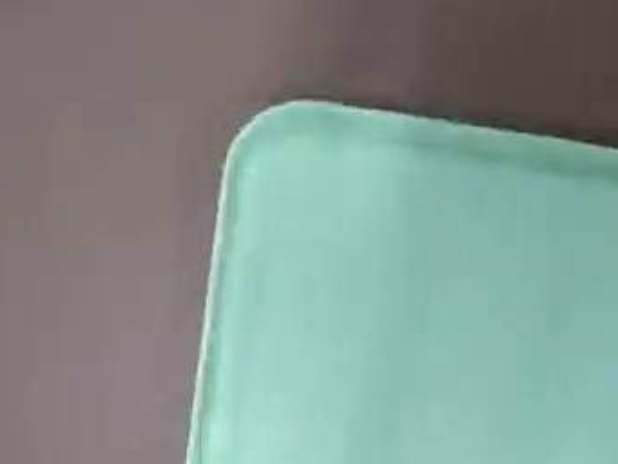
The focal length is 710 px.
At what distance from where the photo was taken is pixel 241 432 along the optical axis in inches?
12.31

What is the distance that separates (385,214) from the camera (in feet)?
1.00

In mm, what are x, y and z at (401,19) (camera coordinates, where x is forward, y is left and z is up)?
(302, -38, 87)

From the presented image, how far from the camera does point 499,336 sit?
0.30 m

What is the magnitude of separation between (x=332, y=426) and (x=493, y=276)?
0.10 metres

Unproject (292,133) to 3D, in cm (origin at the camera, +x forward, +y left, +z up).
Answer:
(30.6, 0.7, 4.1)

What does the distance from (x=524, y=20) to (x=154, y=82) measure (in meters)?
0.16

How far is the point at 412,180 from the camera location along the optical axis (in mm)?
304

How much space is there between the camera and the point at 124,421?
0.32 meters

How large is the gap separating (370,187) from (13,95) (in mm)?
159

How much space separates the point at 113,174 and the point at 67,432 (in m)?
0.12

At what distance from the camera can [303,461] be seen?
1.022ft

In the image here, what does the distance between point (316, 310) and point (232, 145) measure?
7.9 cm

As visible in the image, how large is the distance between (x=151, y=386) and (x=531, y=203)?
186 millimetres

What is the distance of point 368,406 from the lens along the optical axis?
309mm

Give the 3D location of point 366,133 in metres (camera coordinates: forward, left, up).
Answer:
(0.304, -0.025, 0.041)

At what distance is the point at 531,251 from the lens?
302 mm

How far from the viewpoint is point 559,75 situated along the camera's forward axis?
298mm
